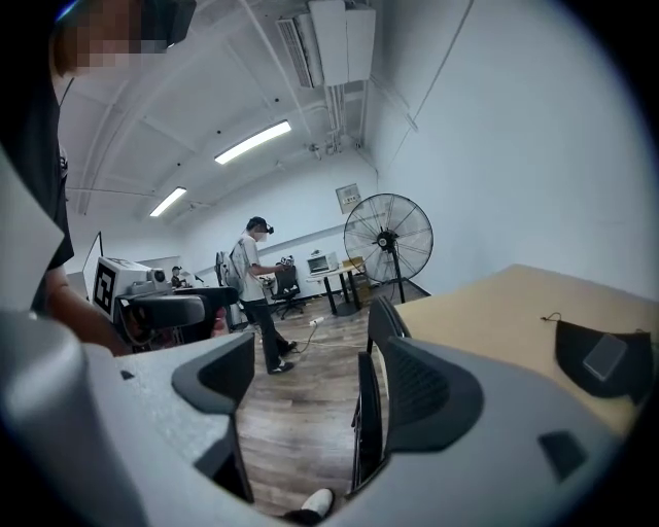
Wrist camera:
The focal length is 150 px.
depth reading for the point at column 228, row 240: 3.74 m
far object the point at column 235, row 221 vs the point at column 325, row 259: The point at column 235, row 221
farther-by the point at column 325, row 167 vs the point at column 293, row 142: 0.57 m
